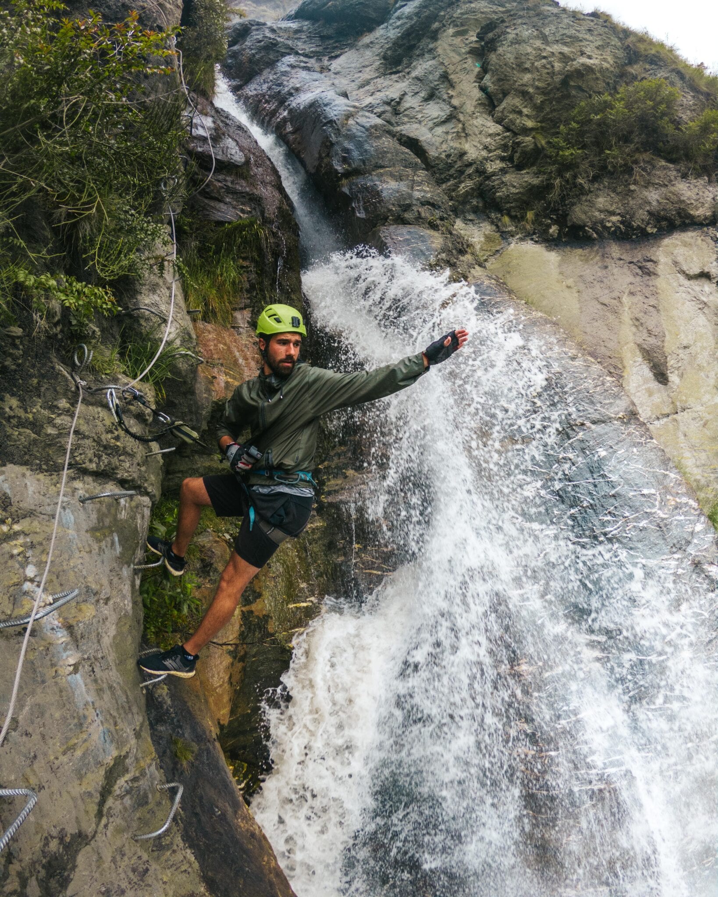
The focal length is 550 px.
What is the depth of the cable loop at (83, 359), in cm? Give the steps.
Opposite edges: (79, 343), (79, 371)
Actual size: about 18.1 cm
Apparent size = 371 - 343 = 28 px
Distance from the camera = focal length * actual size / apparent size = 550 * 18.1 / 28 = 355.5 cm
